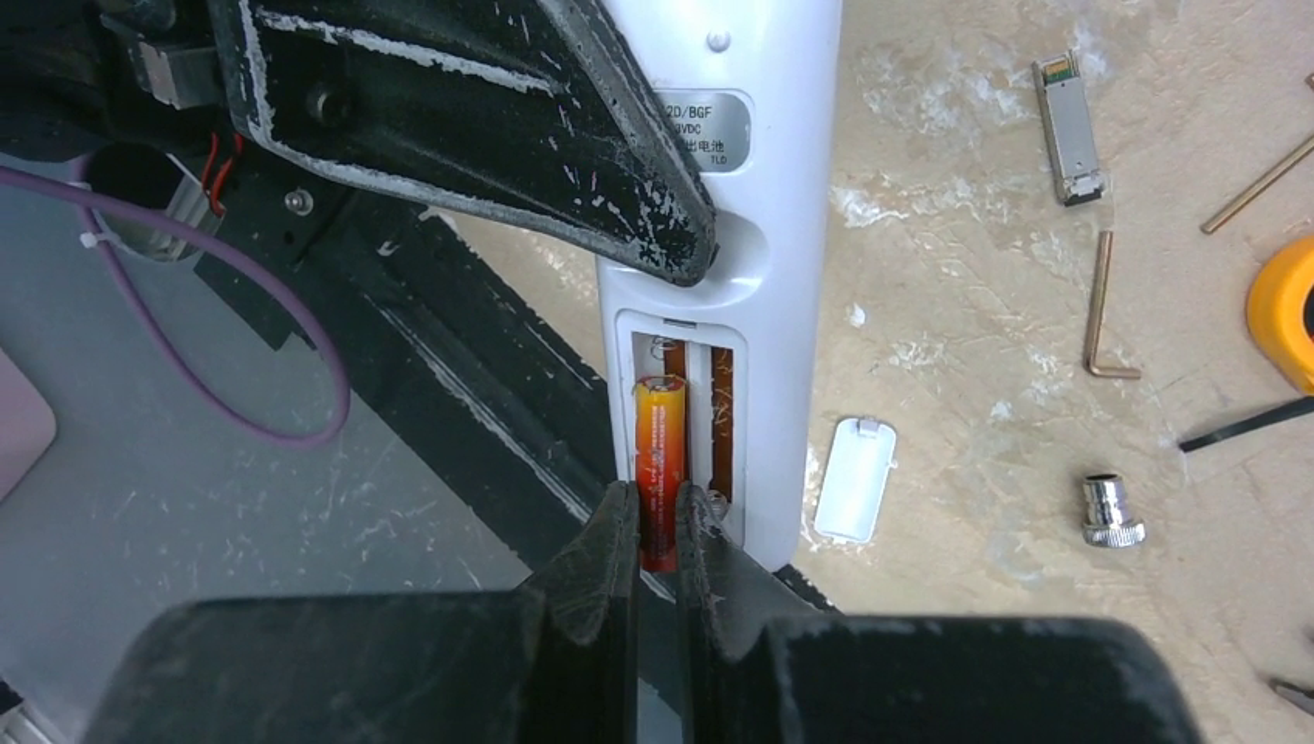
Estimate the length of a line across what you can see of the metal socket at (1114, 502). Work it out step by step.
Physical size: about 3.1 cm
Endpoints: (1114, 475), (1114, 547)
Size in the image = 547 - 475 = 72 px
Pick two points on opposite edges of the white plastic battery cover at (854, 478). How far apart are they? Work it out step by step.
Physical size: about 2.7 cm
Endpoints: (826, 472), (884, 486)
Size in the image = sqrt((884 - 826)^2 + (486 - 472)^2) = 60 px
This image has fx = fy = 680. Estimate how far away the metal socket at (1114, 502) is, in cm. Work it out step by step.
Distance from the camera = focal length * physical size / size in the image = 680 * 3.1 / 72 = 29.3 cm
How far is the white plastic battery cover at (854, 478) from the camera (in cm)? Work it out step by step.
Distance from the camera = focal length * physical size / size in the image = 680 * 2.7 / 60 = 30.6 cm
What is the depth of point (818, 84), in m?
0.10
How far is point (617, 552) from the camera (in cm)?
9.9
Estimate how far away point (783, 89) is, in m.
0.10
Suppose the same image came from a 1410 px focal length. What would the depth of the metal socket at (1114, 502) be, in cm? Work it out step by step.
Distance from the camera = focal length * physical size / size in the image = 1410 * 3.1 / 72 = 60.7 cm
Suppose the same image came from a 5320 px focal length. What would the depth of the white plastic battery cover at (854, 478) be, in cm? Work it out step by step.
Distance from the camera = focal length * physical size / size in the image = 5320 * 2.7 / 60 = 239.4 cm
